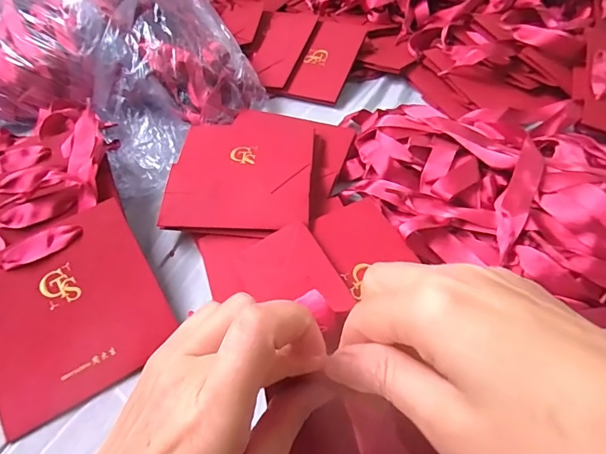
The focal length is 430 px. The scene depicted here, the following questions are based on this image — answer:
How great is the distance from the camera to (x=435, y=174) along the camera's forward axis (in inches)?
16.31

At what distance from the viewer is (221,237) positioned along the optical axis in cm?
37.8

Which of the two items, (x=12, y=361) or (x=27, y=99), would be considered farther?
(x=27, y=99)

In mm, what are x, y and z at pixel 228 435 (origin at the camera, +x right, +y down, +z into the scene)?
(-25, 69, 145)

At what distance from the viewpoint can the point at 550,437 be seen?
0.415 feet

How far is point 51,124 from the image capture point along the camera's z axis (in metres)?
0.424

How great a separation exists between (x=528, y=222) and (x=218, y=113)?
32.9cm

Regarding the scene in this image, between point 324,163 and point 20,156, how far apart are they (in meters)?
0.310

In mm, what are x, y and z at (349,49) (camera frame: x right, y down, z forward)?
(60, -241, 571)

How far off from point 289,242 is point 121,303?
0.146 meters

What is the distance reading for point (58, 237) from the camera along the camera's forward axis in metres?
0.337

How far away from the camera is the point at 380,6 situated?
2.079 feet

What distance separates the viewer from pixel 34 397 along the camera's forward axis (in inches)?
12.03

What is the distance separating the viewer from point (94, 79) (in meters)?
0.461

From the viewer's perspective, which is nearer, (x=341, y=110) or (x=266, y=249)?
(x=266, y=249)

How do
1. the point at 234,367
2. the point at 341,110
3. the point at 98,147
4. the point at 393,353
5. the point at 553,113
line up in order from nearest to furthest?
the point at 234,367
the point at 393,353
the point at 98,147
the point at 553,113
the point at 341,110

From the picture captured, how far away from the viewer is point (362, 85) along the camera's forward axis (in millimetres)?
579

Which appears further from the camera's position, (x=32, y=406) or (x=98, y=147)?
(x=98, y=147)

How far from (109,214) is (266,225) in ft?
0.439

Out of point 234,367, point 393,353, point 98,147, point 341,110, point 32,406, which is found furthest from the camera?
point 341,110

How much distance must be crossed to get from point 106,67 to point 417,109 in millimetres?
351

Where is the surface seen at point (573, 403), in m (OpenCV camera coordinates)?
(0.070, 0.046, 0.126)

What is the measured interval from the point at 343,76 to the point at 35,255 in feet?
1.375
